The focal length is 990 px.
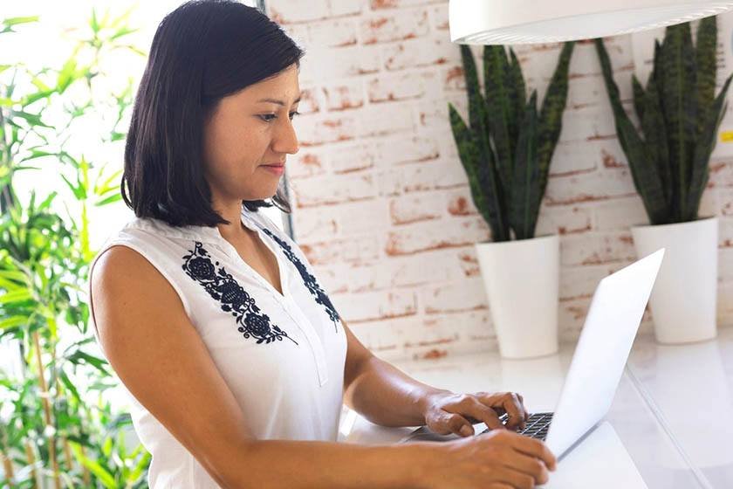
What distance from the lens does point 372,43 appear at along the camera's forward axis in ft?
10.5

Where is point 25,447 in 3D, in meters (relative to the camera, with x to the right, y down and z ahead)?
(-1.16, 0.69, 3.36)

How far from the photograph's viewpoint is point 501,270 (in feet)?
10.00

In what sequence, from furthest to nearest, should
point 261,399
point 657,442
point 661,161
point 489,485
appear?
point 661,161 > point 657,442 > point 261,399 > point 489,485

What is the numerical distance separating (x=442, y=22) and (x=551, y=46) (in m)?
0.36

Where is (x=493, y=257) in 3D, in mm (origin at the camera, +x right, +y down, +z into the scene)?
(393, 39, 3051)

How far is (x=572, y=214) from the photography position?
3229 mm

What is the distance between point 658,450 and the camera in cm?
187

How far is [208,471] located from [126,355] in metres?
0.20

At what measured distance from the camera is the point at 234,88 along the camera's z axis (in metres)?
1.54

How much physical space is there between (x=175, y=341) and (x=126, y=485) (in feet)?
6.30

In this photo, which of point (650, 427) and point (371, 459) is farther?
point (650, 427)

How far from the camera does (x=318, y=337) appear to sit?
162 cm

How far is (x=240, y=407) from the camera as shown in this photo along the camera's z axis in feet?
4.86

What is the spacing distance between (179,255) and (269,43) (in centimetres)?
36

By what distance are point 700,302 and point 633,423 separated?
3.41 ft

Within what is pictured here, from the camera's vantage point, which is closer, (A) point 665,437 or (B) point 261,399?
(B) point 261,399

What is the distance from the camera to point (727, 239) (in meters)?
3.19

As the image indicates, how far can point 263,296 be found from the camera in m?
1.56

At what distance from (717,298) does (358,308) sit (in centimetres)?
118

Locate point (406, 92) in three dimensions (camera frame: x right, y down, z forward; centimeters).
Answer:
(13, -49, 322)

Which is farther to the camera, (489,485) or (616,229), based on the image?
(616,229)

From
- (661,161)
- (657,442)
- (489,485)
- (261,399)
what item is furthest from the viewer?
(661,161)
